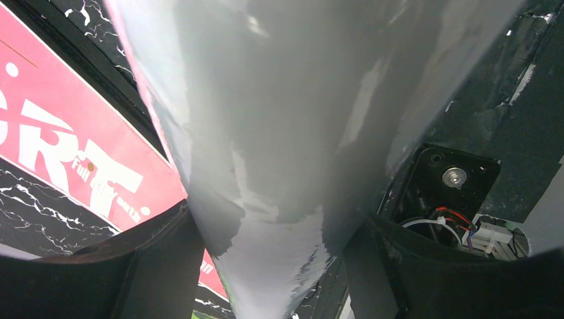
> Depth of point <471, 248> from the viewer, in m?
It's 0.280 m away.
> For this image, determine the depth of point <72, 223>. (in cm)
43.4 cm.
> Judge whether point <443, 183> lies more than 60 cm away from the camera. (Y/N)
N
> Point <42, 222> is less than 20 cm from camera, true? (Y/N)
N
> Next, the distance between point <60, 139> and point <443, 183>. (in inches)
I get 17.1 in.
